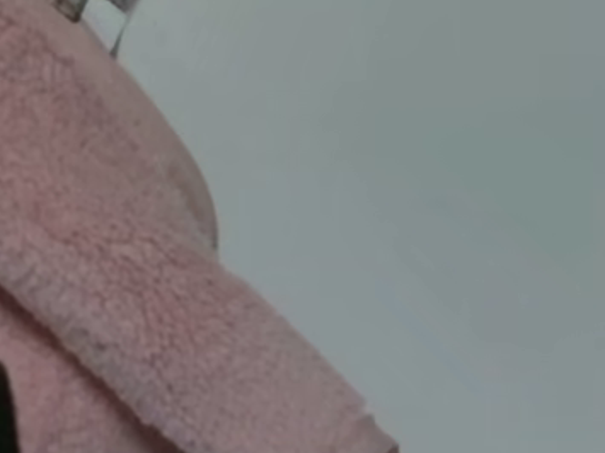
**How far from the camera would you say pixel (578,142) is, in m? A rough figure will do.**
0.27m or so.

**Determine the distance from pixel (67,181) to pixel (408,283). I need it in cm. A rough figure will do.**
About 9cm, straight-line.

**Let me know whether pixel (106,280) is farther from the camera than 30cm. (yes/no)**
no

